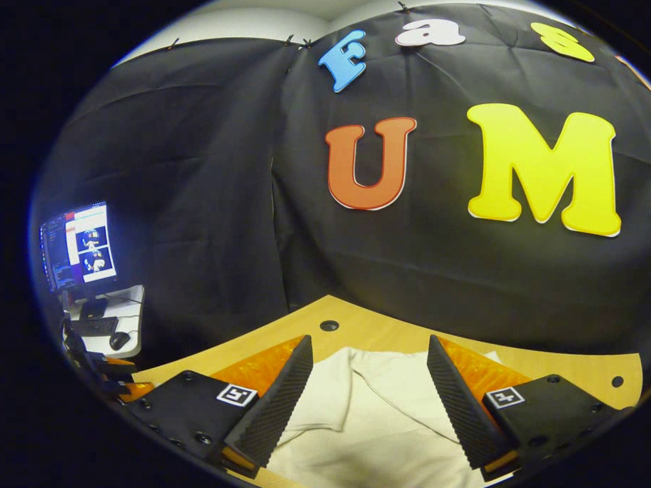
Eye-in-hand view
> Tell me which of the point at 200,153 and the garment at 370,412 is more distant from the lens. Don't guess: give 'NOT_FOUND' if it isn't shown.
The point at 200,153
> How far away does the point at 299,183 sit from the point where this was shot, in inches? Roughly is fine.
31 in
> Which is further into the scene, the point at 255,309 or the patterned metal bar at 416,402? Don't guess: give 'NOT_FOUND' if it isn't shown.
NOT_FOUND
